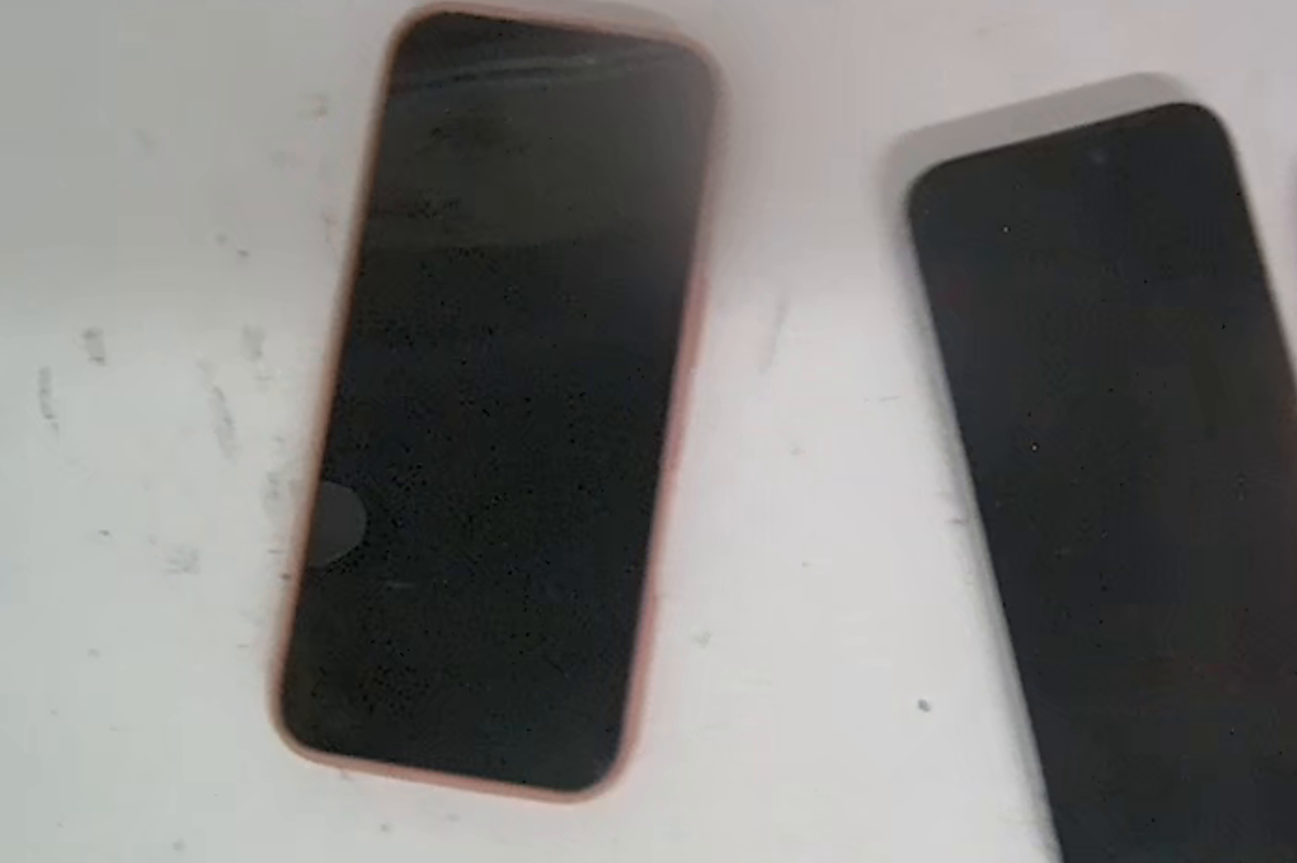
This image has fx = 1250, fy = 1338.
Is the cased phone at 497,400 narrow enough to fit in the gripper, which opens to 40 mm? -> no
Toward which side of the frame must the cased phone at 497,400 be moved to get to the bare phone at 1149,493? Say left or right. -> right
